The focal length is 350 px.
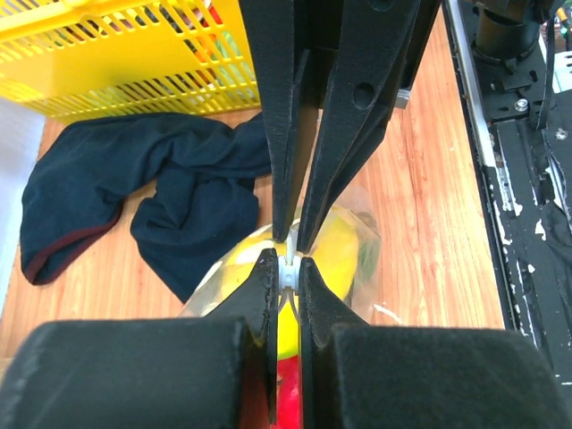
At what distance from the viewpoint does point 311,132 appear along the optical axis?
0.166m

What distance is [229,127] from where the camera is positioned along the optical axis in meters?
0.481

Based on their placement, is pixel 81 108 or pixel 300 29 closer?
pixel 300 29

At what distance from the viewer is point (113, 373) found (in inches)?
1.23

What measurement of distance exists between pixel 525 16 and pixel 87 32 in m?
0.437

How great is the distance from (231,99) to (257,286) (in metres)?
0.423

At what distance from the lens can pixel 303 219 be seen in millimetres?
155

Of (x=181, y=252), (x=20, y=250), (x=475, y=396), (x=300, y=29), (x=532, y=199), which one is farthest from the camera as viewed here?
(x=20, y=250)

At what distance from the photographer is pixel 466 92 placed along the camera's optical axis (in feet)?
1.375

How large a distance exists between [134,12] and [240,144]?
0.541ft

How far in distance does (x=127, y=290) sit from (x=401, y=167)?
1.324 feet

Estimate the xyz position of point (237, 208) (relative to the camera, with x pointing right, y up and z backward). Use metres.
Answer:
(-0.066, 0.011, -0.424)

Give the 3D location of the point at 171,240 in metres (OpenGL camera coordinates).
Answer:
(-0.150, -0.029, -0.435)

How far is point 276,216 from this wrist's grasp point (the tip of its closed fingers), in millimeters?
25

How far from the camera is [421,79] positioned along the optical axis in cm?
44.3

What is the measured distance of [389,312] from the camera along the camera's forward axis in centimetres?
37.5

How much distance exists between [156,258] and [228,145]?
0.607 feet

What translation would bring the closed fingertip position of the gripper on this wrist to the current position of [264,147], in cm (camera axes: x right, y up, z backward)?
(-3.2, 10.3, -26.7)

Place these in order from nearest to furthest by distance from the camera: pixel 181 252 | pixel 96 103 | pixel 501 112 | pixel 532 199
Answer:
pixel 532 199 → pixel 501 112 → pixel 181 252 → pixel 96 103

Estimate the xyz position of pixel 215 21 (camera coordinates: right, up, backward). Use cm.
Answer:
(-7.6, 19.7, -34.7)

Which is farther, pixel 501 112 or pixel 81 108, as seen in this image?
pixel 81 108

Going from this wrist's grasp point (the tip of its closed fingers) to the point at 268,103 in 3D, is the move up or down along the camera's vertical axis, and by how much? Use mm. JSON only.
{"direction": "up", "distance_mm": 63}

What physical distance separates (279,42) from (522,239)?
349 millimetres

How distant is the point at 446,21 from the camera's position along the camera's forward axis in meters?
0.456

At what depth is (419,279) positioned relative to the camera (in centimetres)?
37.6

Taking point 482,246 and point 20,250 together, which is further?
point 20,250

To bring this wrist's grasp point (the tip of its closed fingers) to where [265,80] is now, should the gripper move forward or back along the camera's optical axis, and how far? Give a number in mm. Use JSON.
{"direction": "back", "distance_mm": 18}
